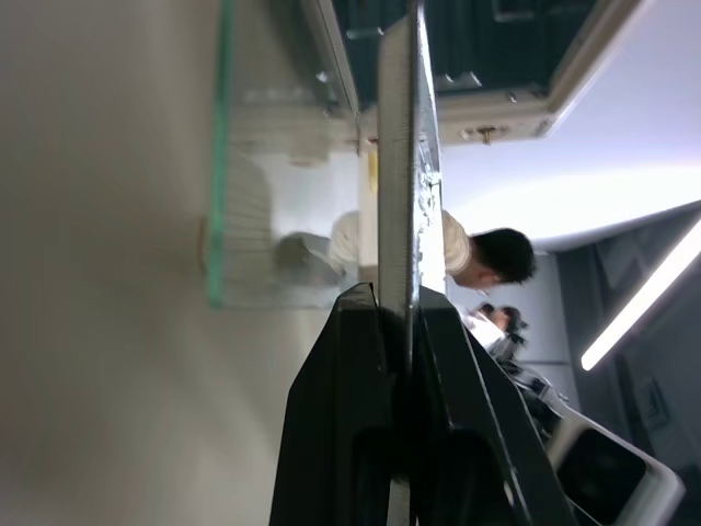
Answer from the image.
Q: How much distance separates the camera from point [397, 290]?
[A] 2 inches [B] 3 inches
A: [B]
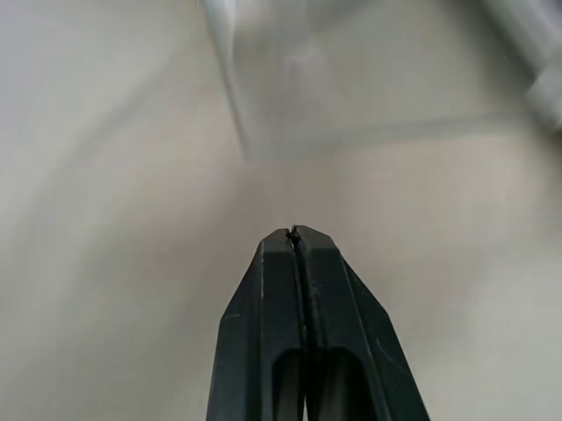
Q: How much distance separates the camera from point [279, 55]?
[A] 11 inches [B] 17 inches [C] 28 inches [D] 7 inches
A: [D]
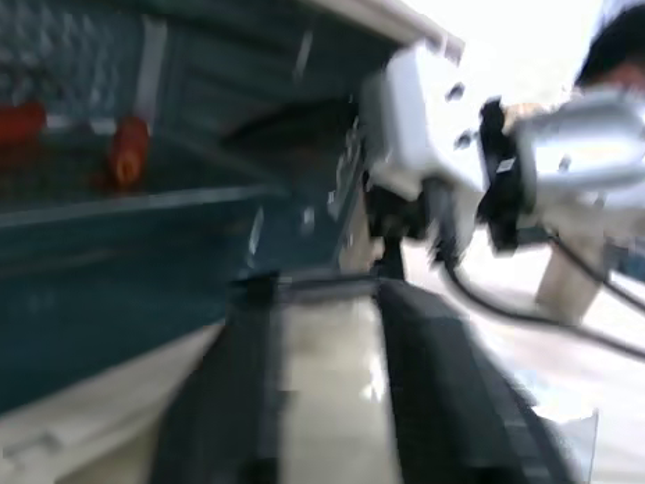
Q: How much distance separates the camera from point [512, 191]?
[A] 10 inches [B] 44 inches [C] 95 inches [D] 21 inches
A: [A]
